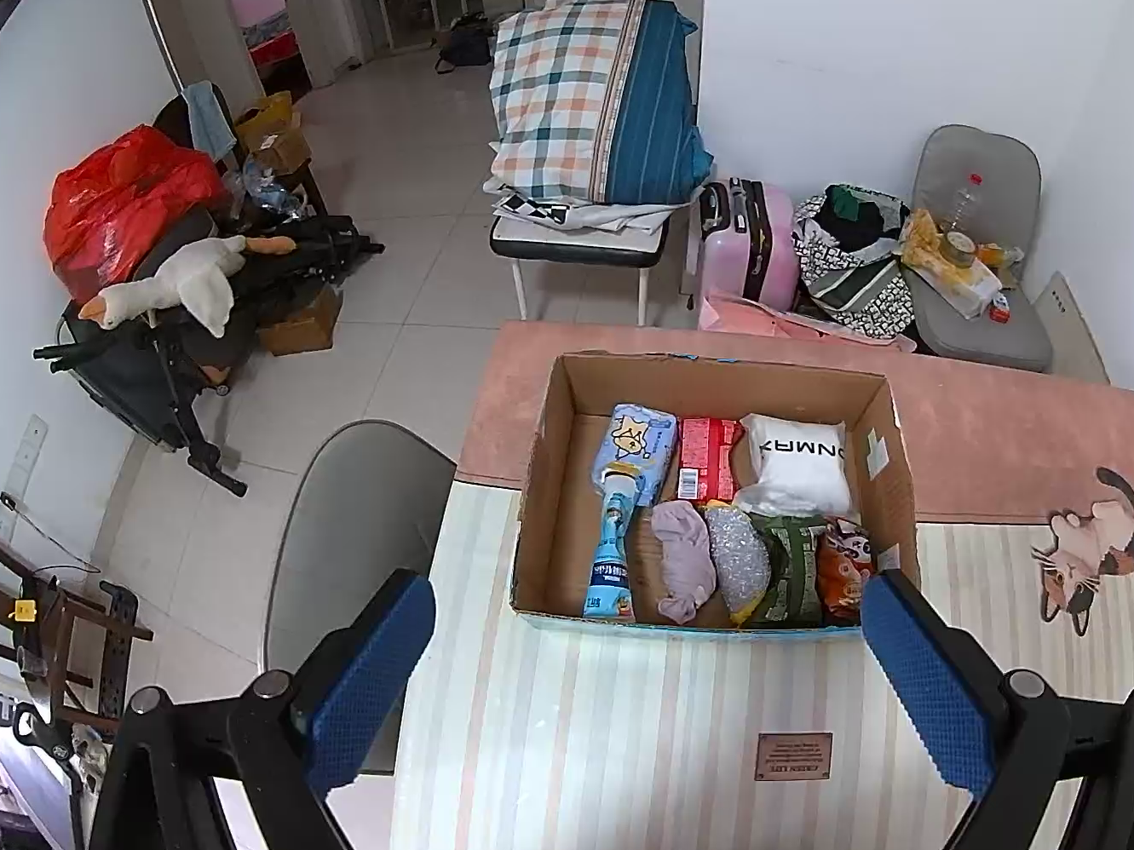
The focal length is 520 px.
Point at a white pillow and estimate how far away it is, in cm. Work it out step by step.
Location: (800, 461)
Edge pixels: (791, 515), (800, 423)
Apparent size = √((800 - 791)² + (515 - 423)²) = 92 px
True size ≈ 9.7 cm
Distance = focal length × true size / apparent size = 520 × 9.7 / 92 = 54.8 cm
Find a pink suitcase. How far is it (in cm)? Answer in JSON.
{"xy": [748, 257], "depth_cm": 116.9}
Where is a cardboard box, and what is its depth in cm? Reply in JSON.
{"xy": [307, 330], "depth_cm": 157.9}
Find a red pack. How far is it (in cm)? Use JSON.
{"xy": [705, 438], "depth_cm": 56.0}
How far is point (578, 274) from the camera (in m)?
1.799
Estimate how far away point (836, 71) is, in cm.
99.6
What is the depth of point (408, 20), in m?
3.222
